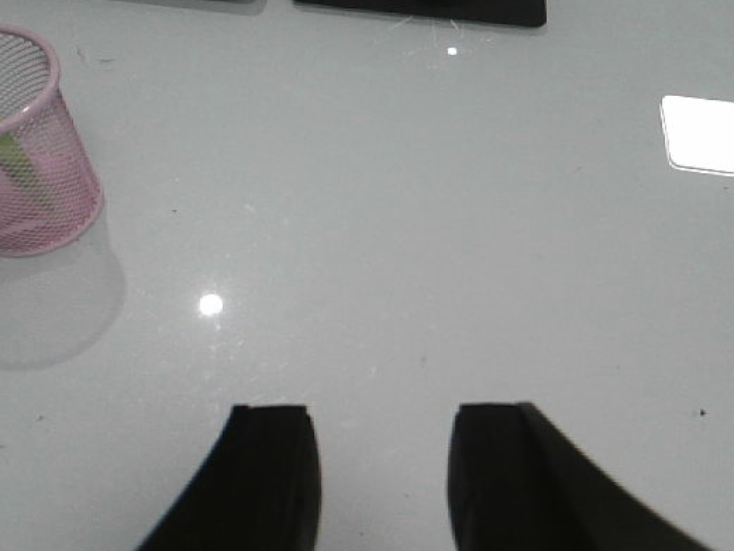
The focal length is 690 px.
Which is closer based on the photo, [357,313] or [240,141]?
[357,313]

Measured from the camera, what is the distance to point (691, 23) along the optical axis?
22.43 inches

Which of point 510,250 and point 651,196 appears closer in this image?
point 510,250

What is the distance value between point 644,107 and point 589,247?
144mm

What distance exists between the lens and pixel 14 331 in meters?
0.384

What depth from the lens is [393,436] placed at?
35.8cm

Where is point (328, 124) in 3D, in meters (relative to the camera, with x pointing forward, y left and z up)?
(0.487, 0.027, 0.106)

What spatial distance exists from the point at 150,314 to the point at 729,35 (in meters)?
0.496

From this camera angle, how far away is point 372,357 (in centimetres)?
38.3

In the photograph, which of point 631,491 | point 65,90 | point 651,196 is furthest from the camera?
point 65,90

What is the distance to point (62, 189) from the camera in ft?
1.288

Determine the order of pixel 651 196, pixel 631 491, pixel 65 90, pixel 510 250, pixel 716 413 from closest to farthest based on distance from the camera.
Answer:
1. pixel 631 491
2. pixel 716 413
3. pixel 510 250
4. pixel 651 196
5. pixel 65 90

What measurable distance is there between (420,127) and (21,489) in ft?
1.074

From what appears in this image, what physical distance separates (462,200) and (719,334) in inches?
6.67

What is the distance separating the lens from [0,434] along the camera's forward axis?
351 millimetres

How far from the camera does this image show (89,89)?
1.628 ft

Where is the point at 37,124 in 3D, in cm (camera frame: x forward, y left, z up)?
(35.4, 16.7, 7.6)

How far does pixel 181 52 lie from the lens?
1.714 ft

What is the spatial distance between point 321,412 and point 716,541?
0.200 metres

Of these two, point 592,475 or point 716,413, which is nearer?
point 592,475

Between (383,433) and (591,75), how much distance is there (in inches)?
12.97

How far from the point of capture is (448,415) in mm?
366

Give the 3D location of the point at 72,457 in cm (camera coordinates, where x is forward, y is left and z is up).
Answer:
(34.6, 14.5, -9.0)
